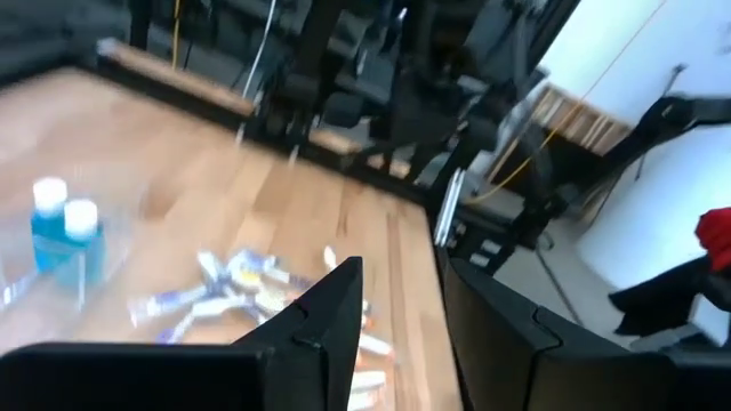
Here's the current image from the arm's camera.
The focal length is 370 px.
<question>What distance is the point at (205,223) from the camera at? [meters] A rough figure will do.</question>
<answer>0.50 m</answer>
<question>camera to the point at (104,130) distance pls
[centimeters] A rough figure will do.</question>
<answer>56 cm</answer>
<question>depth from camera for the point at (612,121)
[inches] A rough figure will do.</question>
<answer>125 in</answer>
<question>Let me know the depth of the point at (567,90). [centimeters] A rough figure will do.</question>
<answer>303 cm</answer>
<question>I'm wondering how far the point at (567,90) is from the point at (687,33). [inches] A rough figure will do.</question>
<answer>32 in</answer>
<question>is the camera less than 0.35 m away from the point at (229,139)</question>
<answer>Nope</answer>
